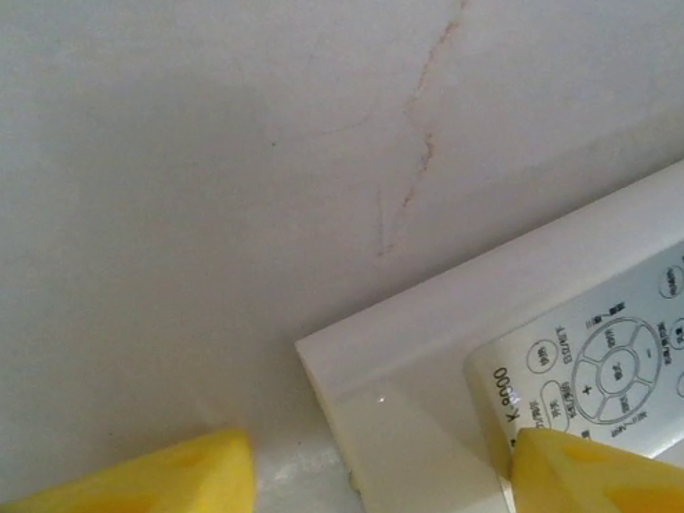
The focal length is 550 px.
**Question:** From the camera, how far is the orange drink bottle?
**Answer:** orange drink bottle not visible

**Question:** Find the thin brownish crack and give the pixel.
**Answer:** (x=420, y=89)

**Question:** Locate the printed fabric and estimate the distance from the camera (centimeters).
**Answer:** not found

